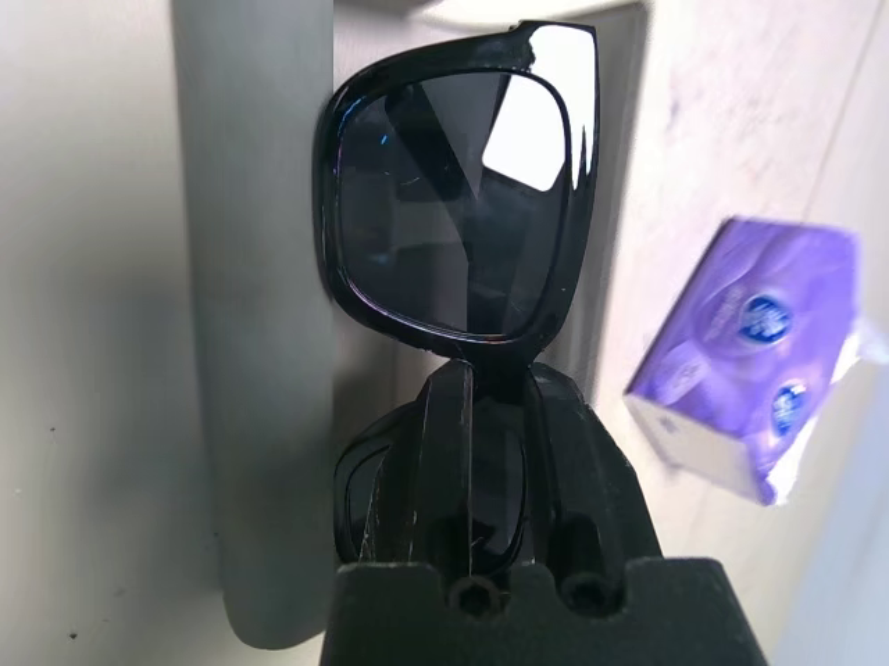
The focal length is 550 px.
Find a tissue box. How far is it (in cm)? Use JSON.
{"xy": [729, 387], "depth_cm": 24.9}
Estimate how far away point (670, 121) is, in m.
0.236
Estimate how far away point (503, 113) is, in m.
0.104
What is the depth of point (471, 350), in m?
0.118
